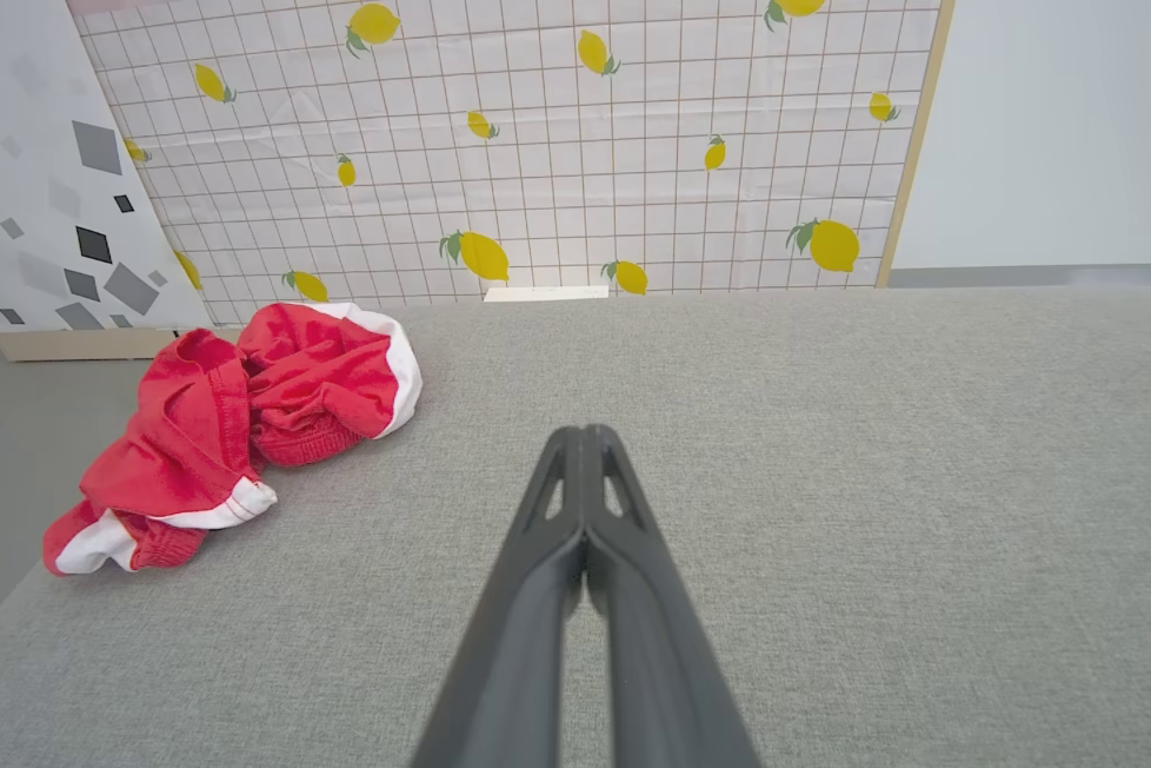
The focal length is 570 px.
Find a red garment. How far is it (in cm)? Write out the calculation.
Position in the image: (308, 390)
Edge pixels: (45, 535), (390, 319)
Size in the image = √((390 - 45)² + (535 - 319)²) = 407 px
Physical size ≈ 21.4 cm
Distance from the camera = focal length · physical size / size in the image = 570 · 21.4 / 407 = 30.0 cm
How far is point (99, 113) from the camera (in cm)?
87.8
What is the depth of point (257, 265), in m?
1.03
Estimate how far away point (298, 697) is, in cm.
22.9
